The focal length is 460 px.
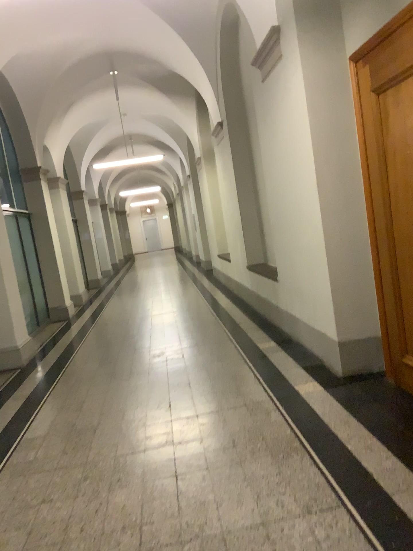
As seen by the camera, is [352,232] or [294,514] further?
[352,232]

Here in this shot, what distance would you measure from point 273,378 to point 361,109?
2.31m

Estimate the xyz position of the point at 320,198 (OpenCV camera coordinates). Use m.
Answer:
(0.95, -0.59, 3.80)

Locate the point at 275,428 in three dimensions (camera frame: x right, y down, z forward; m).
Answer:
(0.48, 1.09, 3.16)

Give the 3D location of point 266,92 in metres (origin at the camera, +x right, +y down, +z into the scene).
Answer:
(0.62, -1.79, 4.64)

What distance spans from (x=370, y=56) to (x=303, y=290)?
7.07ft

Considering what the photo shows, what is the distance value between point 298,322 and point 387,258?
1.60 metres

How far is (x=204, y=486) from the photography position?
102 inches

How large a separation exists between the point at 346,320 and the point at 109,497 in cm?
231

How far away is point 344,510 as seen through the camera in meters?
2.21

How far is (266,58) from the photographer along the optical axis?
4.43m

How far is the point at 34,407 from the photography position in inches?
172

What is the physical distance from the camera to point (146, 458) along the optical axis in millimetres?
3021

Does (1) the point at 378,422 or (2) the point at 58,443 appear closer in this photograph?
(1) the point at 378,422

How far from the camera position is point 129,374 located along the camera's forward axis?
4820mm

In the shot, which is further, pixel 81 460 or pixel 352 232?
pixel 352 232

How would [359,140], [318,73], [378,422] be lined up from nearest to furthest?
[378,422] < [359,140] < [318,73]

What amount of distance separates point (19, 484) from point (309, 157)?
319cm

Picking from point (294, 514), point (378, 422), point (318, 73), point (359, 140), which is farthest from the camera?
point (318, 73)

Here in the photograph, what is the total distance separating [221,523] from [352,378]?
200cm

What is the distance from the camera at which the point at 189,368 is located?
15.6 feet

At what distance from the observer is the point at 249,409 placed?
3.55m

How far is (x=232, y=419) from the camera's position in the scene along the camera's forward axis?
340 centimetres
